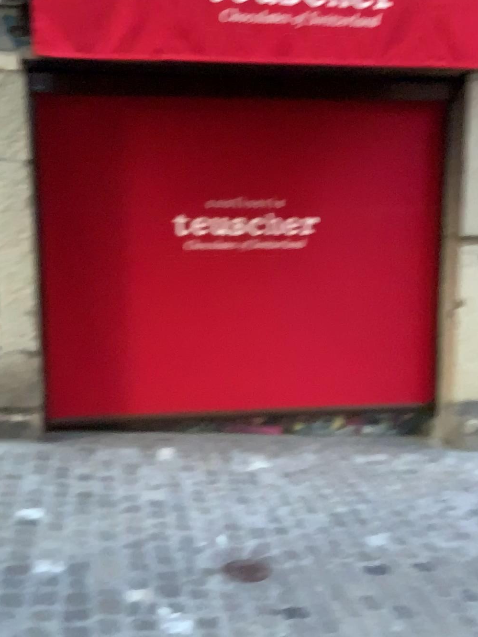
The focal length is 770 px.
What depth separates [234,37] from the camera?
337cm

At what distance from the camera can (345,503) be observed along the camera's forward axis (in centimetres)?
372

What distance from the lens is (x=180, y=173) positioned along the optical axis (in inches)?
172

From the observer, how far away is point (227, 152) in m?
4.40

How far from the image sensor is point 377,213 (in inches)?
183

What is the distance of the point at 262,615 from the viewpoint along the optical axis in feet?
8.64

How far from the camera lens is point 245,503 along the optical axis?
361cm

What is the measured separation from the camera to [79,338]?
4.34m

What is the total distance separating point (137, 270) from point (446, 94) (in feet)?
6.77

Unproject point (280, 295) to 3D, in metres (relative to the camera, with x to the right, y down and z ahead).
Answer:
(0.25, -0.13, 4.58)

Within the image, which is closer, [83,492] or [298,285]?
[83,492]

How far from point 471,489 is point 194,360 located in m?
1.67

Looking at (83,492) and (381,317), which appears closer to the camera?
(83,492)

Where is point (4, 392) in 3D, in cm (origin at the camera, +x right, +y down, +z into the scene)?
(-127, 40, 412)

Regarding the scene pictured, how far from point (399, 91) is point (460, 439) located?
210 cm

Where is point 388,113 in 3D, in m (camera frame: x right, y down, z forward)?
(0.87, -1.20, 4.56)

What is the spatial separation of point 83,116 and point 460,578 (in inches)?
117

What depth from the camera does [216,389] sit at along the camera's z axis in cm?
457

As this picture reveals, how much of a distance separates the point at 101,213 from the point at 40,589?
226 centimetres

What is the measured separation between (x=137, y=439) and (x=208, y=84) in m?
2.00
